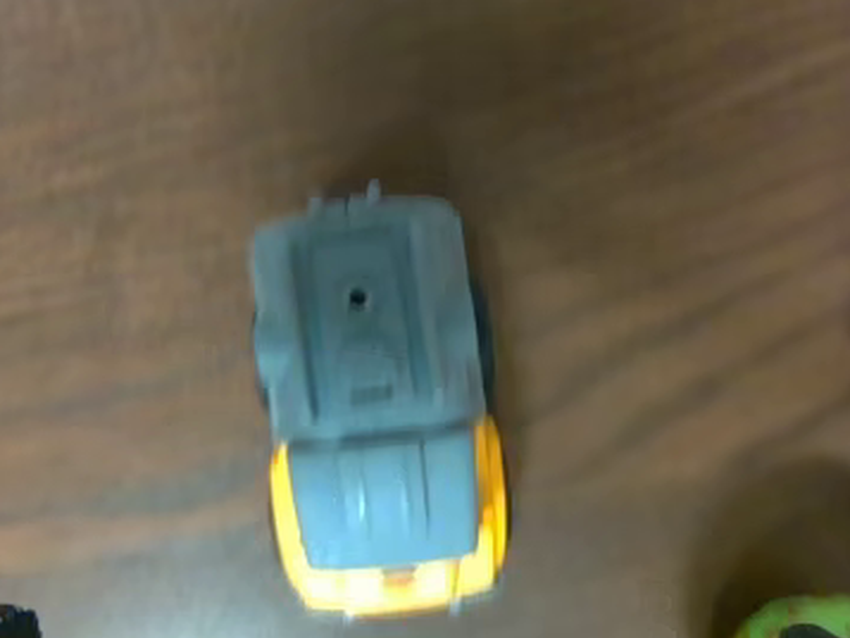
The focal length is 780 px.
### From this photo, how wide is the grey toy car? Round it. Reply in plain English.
The width of the grey toy car is 5 centimeters.

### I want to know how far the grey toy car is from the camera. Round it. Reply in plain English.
Relative to the camera, the grey toy car sits at a depth of 16 centimeters.

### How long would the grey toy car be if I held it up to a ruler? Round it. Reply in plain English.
The longest visible dimension of the grey toy car is 10 centimeters.

